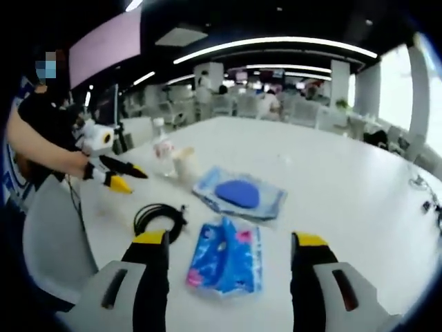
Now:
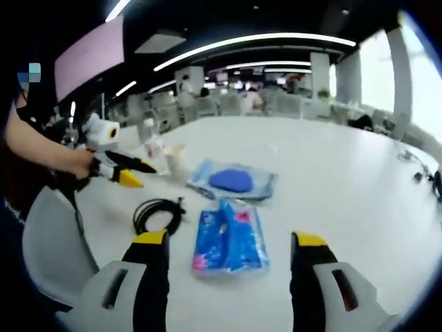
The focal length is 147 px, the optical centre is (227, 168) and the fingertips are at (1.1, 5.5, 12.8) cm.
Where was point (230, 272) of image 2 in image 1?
[222, 294]
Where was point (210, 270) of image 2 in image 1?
[203, 289]
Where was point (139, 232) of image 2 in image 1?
[139, 234]
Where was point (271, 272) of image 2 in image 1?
[262, 295]
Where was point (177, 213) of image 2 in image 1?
[179, 222]
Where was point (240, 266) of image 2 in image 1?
[233, 288]
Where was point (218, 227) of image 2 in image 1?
[217, 244]
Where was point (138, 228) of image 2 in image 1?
[138, 232]
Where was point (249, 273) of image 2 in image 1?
[242, 296]
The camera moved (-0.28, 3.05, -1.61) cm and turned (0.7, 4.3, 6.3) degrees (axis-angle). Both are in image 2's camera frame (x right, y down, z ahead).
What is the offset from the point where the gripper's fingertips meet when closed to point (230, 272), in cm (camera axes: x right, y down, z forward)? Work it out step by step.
In image 1: (222, 294)
Lens distortion: too large to triangulate
Estimated depth ≈ 14.1 cm
Right of the camera ≈ 0.3 cm
Down from the camera ≈ 12.1 cm
From the fingertips = (right, down, depth) - fingertips = (0.3, 12.1, 14.1) - (1.1, 5.5, 12.8) = (-0.8, 6.6, 1.3) cm
Is that point where the fingertips would close? no
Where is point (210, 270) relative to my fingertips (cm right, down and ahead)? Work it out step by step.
In image 1: (203, 289)
Lens distortion: too large to triangulate
Estimated depth ≈ 15.6 cm
Right of the camera ≈ -2.3 cm
Down from the camera ≈ 13.3 cm
From the fingertips = (right, down, depth) - fingertips = (-2.3, 13.3, 15.6) - (1.1, 5.5, 12.8) = (-3.4, 7.8, 2.8) cm
Is that point where the fingertips would close? no
